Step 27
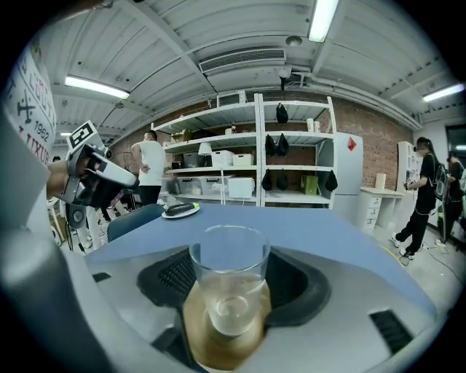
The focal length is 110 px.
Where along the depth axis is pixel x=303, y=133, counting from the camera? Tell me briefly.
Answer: I'd say 1.10 m.
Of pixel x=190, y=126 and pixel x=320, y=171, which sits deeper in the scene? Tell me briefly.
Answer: That would be pixel x=190, y=126.
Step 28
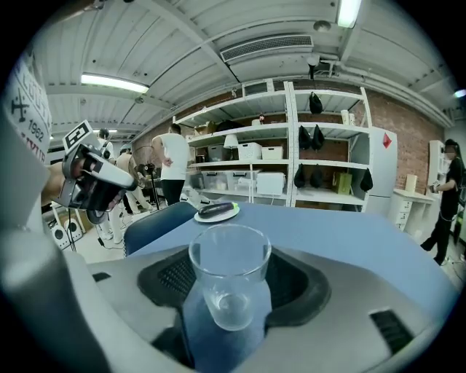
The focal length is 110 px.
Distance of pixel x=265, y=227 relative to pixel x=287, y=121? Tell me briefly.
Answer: About 1.88 m.
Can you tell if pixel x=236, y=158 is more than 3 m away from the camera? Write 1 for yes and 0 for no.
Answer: 0
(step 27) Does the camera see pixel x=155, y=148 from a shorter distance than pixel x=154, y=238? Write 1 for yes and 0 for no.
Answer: 0
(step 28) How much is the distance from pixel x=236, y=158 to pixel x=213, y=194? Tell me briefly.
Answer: They're about 0.66 m apart.
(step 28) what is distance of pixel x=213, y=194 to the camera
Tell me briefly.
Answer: Pixel x=213, y=194 sits about 1.71 m away.
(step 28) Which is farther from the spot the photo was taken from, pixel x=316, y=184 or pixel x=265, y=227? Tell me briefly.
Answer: I think pixel x=316, y=184.
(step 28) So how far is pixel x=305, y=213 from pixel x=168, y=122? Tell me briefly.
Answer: The distance is about 3.74 m.
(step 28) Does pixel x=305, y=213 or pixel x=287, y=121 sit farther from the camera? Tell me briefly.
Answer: Pixel x=287, y=121, by depth.
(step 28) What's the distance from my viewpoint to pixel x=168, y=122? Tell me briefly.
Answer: Estimated at 2.62 m.
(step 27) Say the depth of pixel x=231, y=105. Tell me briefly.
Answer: Roughly 1.26 m.
